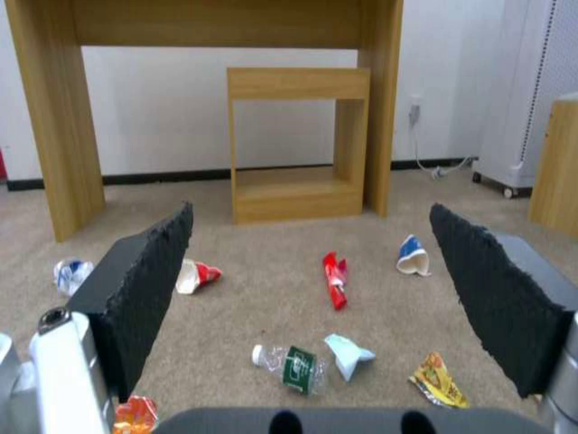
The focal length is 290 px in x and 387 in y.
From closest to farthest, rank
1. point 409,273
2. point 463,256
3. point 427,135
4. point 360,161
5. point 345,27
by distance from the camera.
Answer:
point 463,256, point 409,273, point 360,161, point 345,27, point 427,135

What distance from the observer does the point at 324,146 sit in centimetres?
186.7

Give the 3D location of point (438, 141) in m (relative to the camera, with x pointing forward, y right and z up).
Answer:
(2.004, 1.048, 0.393)

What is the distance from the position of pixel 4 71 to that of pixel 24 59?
0.818 m

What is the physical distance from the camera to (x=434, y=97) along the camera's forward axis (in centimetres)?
192.5

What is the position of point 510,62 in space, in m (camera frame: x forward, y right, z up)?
(1.487, 1.159, 0.606)

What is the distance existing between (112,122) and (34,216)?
0.546 meters

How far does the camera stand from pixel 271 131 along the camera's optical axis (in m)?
1.794

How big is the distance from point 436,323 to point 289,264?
0.468 meters

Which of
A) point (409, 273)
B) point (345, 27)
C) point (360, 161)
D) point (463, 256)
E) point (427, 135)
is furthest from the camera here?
point (427, 135)

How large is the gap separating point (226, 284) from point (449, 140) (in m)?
1.823

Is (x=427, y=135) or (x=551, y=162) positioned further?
(x=427, y=135)

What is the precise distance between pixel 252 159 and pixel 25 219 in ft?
3.734

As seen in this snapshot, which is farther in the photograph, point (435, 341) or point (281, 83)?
point (281, 83)

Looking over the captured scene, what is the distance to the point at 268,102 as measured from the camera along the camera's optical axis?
175.2 centimetres

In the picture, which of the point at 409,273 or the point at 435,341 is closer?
the point at 435,341

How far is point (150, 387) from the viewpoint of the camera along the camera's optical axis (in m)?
0.597

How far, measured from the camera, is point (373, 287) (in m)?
0.881

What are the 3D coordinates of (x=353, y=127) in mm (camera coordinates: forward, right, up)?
(1338, 300, 311)

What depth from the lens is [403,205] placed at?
4.708 ft

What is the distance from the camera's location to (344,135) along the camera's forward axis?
146.0cm

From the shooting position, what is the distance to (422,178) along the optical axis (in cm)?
181.8

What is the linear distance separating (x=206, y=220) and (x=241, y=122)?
0.650m
